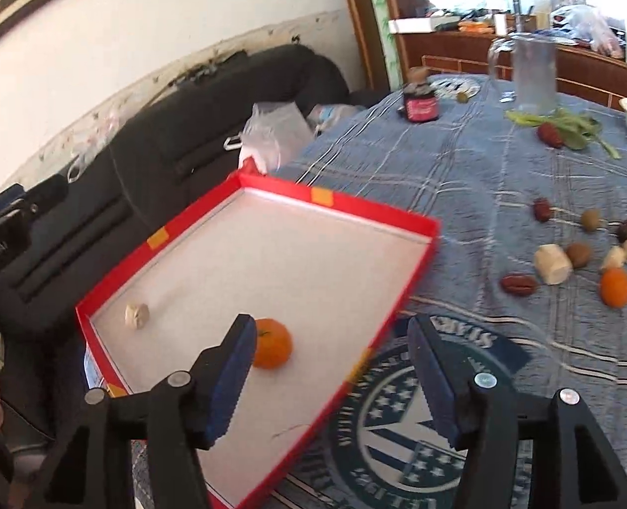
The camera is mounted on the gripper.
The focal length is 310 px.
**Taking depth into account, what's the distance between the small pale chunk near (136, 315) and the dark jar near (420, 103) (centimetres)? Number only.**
47.2

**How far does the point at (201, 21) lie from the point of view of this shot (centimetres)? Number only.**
98.5

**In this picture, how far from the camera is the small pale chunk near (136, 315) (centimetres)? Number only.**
23.8

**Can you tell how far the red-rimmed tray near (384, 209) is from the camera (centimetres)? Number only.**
26.5

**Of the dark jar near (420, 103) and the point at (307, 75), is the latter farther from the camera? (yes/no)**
yes

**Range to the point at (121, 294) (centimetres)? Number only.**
28.8

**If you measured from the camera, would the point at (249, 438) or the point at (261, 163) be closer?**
point at (249, 438)

